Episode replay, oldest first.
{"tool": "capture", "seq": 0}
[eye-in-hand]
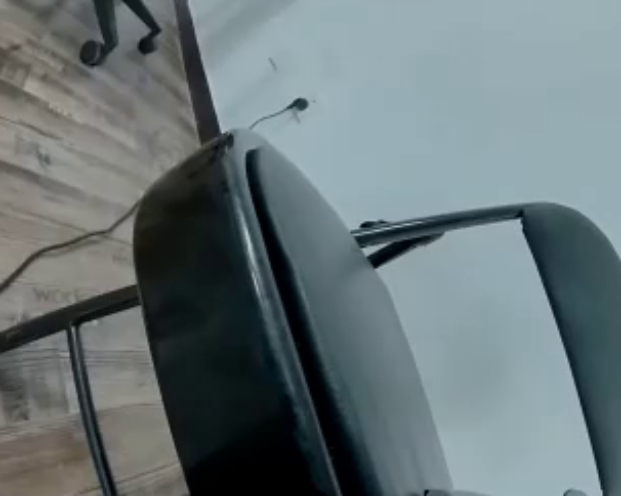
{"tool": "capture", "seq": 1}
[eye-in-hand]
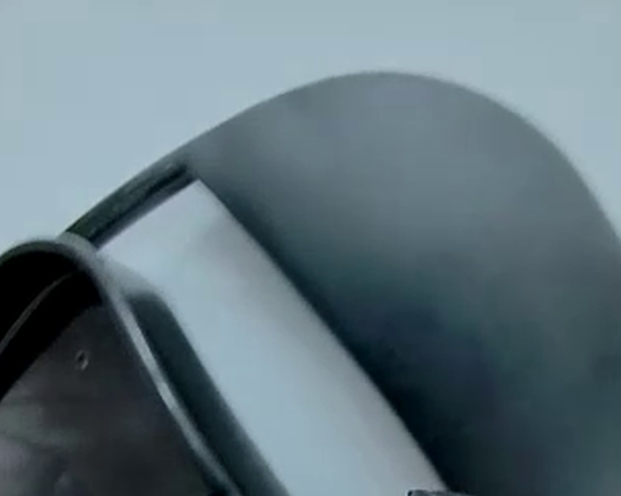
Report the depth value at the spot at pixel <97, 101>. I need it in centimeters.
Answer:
27.1 cm.
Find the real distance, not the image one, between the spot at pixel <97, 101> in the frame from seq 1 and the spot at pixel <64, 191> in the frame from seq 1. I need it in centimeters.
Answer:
9.7 cm.
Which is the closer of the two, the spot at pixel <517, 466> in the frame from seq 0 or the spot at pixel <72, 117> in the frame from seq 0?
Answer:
The spot at pixel <517, 466> in the frame from seq 0.
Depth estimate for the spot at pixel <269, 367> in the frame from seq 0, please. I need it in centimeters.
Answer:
7.8 cm.
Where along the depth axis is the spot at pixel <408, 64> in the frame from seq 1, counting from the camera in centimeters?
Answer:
23.3 cm.
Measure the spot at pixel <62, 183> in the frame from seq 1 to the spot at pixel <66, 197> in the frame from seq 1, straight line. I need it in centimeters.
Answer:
2.1 cm.
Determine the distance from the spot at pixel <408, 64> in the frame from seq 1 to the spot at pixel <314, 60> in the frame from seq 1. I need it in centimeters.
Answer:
7.2 cm.
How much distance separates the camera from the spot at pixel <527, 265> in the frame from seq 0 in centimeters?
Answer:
64.7 cm.
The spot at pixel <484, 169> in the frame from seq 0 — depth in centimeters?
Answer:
75.0 cm.
